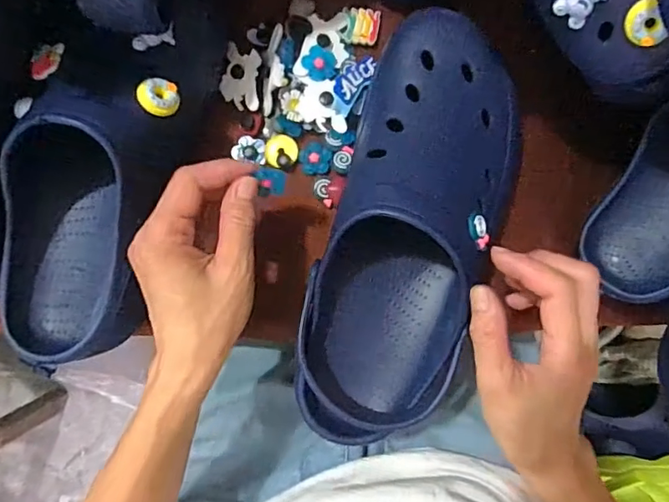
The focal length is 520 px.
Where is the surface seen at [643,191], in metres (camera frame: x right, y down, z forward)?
(0.229, -0.044, 0.358)

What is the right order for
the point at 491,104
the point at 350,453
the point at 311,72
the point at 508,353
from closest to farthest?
1. the point at 508,353
2. the point at 491,104
3. the point at 311,72
4. the point at 350,453

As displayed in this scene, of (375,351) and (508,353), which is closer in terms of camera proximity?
(508,353)

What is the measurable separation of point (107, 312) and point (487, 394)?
24.7 centimetres

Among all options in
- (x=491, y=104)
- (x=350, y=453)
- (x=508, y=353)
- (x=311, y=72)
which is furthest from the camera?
(x=350, y=453)

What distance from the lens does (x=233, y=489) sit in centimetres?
48.0

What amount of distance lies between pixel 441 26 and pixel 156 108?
192mm

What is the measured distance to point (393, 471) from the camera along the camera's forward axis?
44.9cm

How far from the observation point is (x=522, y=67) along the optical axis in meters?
0.41

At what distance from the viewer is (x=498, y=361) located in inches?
11.30

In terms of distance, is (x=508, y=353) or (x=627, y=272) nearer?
(x=508, y=353)

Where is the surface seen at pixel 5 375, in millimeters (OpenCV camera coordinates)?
(-620, 235, 1123)

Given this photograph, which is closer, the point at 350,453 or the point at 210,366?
the point at 210,366

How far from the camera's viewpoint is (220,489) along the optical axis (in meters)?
0.48

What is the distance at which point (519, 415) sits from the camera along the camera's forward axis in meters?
0.28

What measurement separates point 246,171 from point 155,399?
14.1 centimetres

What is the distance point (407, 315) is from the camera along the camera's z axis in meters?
0.39

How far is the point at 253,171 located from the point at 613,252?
266mm

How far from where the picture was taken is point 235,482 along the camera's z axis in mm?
481

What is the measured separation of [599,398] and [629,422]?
8.9cm

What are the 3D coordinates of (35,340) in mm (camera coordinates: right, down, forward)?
(-195, 59, 384)

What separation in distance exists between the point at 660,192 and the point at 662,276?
6.2cm

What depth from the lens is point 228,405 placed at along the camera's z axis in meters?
0.49
